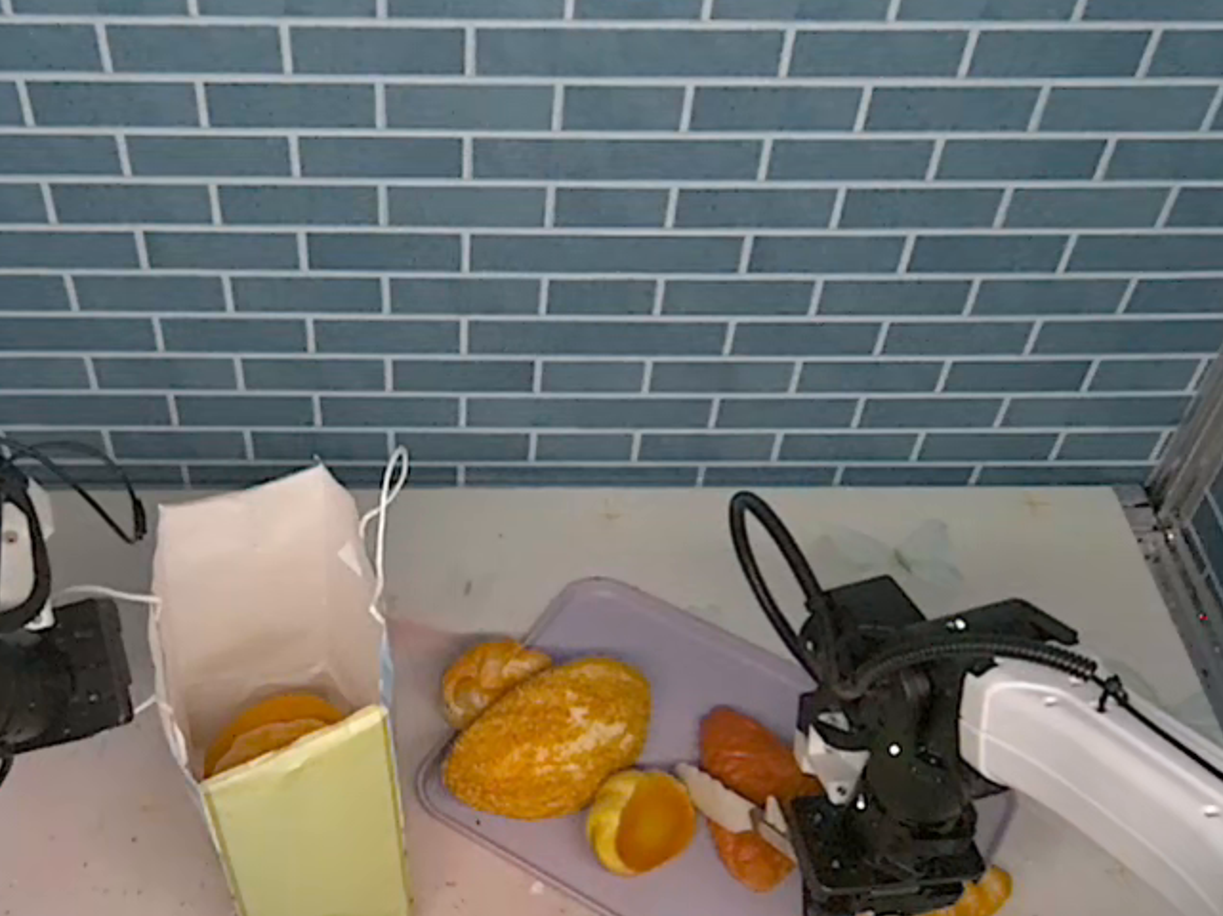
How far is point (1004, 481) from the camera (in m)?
1.280
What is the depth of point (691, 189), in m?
1.056
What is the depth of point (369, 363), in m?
1.177
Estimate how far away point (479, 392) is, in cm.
121.1
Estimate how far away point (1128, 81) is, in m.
0.989
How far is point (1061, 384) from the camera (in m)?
1.195
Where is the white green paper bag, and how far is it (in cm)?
(269, 588), 93.2 cm
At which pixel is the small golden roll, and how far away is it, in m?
(476, 680), 1.043 m
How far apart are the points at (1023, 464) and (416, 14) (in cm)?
68.7
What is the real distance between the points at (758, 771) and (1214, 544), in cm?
54.1
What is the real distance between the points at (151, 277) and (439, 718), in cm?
41.9
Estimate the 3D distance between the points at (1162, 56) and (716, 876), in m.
0.648
